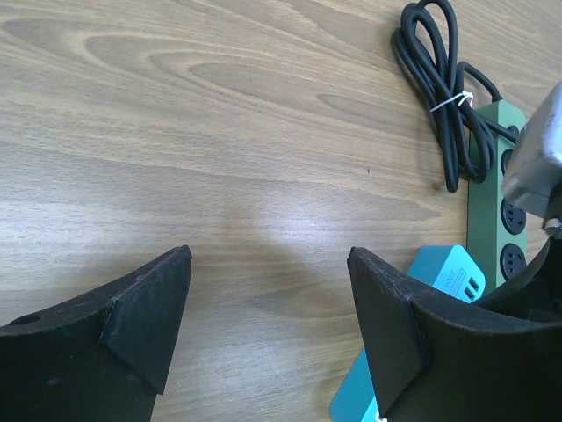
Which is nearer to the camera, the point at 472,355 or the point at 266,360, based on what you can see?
the point at 472,355

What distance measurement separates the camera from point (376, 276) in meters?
0.11

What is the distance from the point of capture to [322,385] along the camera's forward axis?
229mm

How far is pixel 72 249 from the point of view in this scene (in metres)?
0.17

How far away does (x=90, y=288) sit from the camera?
17.4cm

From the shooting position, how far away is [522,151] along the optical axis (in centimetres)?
10.6

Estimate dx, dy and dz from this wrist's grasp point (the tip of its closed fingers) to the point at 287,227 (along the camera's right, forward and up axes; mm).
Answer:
(9, 82, 9)

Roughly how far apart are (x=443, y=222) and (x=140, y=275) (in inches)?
10.72

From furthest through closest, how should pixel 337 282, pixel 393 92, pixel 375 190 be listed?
pixel 393 92
pixel 375 190
pixel 337 282

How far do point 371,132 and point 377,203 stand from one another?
58 mm

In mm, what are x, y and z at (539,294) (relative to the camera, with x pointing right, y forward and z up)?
(127, 168, -39)

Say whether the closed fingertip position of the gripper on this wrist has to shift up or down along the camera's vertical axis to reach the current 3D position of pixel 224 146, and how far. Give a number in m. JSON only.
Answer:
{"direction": "up", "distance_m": 0.060}

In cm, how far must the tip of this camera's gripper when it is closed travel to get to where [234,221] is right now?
7.0

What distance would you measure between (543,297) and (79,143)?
0.25m

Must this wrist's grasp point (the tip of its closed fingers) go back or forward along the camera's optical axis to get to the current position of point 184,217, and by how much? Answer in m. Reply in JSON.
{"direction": "forward", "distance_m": 0.051}

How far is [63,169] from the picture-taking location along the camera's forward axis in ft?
0.57

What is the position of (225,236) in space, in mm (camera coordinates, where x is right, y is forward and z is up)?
(-36, 210, -13)

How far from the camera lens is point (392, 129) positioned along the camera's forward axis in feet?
0.95

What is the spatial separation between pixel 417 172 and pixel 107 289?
266 millimetres

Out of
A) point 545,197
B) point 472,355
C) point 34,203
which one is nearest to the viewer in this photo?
point 472,355

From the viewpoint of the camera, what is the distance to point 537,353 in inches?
1.75

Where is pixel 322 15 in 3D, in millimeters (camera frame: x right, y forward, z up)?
(31, 268, 157)

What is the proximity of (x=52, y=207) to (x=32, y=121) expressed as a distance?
0.146ft

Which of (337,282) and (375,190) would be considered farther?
(375,190)

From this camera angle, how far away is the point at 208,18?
0.22 m

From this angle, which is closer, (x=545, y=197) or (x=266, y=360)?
(x=545, y=197)

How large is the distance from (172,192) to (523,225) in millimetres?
305
